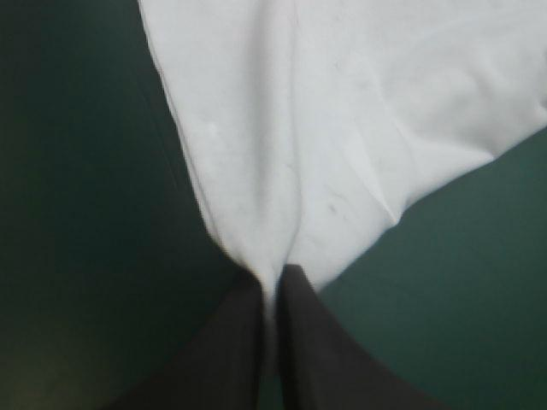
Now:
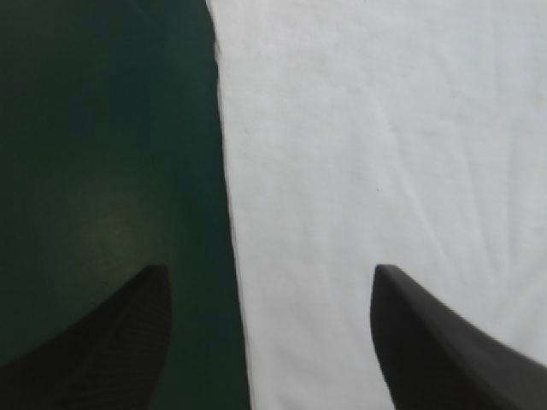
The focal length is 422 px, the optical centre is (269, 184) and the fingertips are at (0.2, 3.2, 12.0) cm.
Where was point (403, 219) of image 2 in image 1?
[315, 87]
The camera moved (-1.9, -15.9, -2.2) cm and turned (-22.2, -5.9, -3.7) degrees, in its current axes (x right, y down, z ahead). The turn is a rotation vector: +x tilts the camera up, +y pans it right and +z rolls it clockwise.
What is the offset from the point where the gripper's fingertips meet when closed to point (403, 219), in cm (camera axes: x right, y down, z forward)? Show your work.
Match in image 1: (315, 87)
Lens distortion: small
Corrected for the turn = (315, 87) rotated by (22.2, 5.9, 3.7) degrees = (387, -112)
Shift in y = -112 − 219 = -331 px
Pixels from centre = -112 − 184 = -296 px
Depth = (focal length × move down − pixels from centre × move ahead) ÷ shift = (422 × (-15.9) − (-296) × (-2.2)) ÷ (-331) = (-6709.8 − 651.2) ÷ (-331) = -7361 ÷ (-331) = 22.2 cm
Right of the camera = (x − centre x) × depth ÷ focal length = (403 − 269) × 22.2 ÷ 422 = 7.0 cm
Down from the camera = (y − centre y) × depth ÷ focal length = (219 − 184) × 22.2 ÷ 422 = 1.8 cm
Offset = (right, down, depth) − fingertips = (7.0, 1.8, 22.2) − (0.2, 3.2, 12.0) = (6.8, -1.4, 10.2) cm
Between the fingers? no
